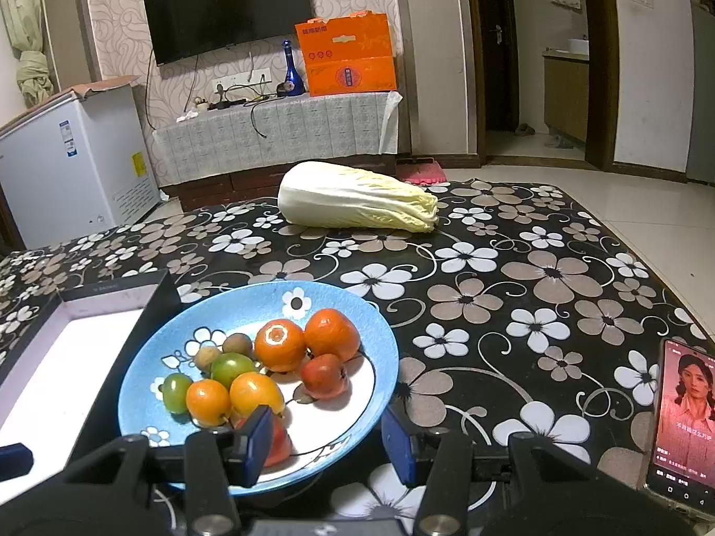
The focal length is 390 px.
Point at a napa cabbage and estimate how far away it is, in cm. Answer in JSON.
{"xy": [358, 197], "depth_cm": 45.1}
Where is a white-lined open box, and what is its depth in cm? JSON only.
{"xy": [40, 384], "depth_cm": 32.3}
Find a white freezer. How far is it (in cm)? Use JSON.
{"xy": [71, 166], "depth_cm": 157.3}
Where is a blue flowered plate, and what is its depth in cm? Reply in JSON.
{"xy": [373, 333], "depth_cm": 28.5}
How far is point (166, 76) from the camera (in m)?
1.834
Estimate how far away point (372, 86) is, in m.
1.526
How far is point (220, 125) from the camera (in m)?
1.658
